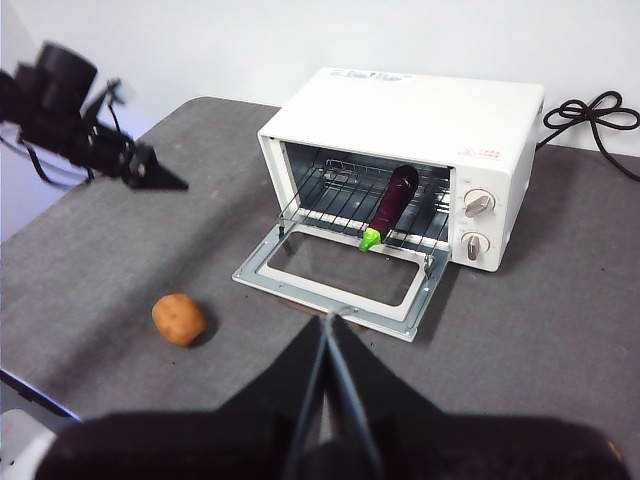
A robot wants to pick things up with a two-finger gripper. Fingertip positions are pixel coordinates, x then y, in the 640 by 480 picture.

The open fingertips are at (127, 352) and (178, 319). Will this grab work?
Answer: No

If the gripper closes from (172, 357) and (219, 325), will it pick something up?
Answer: No

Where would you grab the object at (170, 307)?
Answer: [[156, 339], [206, 306]]

